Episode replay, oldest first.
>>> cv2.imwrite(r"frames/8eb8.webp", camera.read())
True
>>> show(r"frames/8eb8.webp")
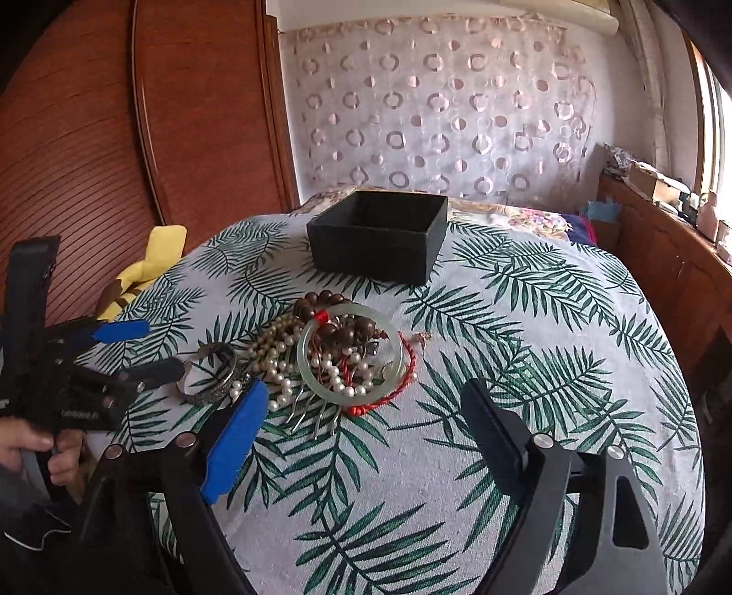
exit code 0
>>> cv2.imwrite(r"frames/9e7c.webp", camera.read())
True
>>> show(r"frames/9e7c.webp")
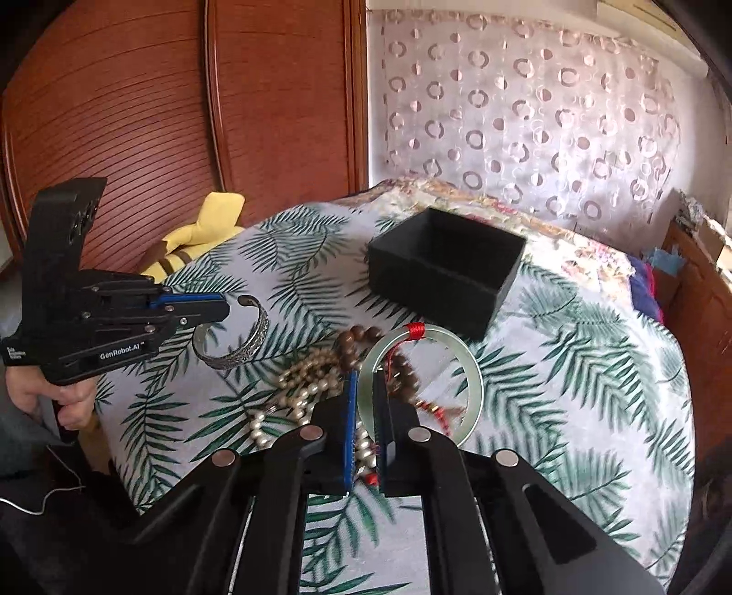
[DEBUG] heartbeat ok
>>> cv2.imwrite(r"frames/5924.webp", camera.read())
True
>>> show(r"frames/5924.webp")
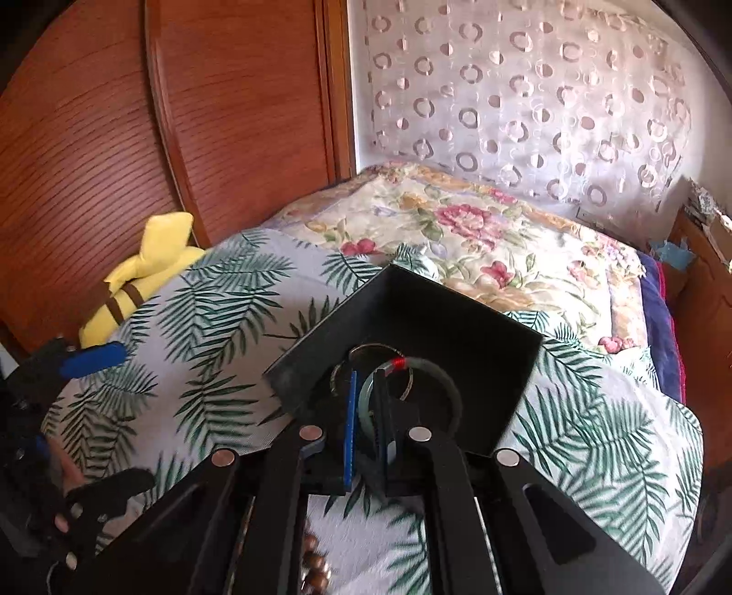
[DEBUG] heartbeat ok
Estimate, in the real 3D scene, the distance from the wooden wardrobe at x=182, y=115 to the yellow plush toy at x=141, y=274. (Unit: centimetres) Roughly 48.3 centimeters.
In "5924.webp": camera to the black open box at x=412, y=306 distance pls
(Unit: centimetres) Roughly 21.7 centimeters.
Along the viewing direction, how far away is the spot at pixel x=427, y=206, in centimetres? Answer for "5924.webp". Roughly 100.4 centimeters.
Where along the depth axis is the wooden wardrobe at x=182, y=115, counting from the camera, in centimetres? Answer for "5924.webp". Roughly 52.9 centimeters.
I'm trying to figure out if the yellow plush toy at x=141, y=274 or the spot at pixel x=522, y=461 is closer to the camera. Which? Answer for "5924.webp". The spot at pixel x=522, y=461.
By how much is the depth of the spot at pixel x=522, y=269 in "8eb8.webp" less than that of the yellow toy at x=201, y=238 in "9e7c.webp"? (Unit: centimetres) 29.9 centimeters.
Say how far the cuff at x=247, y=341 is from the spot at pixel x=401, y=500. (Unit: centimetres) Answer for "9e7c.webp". Roughly 18.8 centimeters.
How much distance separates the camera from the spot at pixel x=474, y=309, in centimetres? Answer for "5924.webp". Roughly 18.2 centimeters.
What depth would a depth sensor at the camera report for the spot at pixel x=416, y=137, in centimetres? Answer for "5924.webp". Roughly 173.7 centimeters.
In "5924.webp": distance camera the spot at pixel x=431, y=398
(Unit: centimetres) Roughly 18.2 centimeters.
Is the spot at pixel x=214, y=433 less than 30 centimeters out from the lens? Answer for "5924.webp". Yes.
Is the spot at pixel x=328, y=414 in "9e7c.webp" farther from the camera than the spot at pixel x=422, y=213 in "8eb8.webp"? No.
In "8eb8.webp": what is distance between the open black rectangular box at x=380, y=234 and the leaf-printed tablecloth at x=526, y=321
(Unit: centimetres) Roughly 15.5 centimeters.
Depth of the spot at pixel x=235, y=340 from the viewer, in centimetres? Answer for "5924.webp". Roughly 24.3 centimeters.
